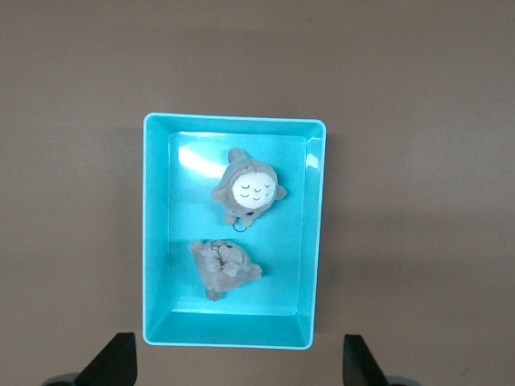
Please estimate how far the pale plush toy at <225, 267> lies ahead of the gripper tips along its pointing axis. I need it in centimeters.
Close to 33.7 cm.
Give me the range from the camera to the blue container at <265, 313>. I need it in centimeters.
Roughly 60.0 cm from the viewpoint.
If you want to line up with the blue container, is it a left or a right move?
From what I can see, right.
The pale plush toy at <225, 267> is to the right of the end effector, true? Yes or no?
no
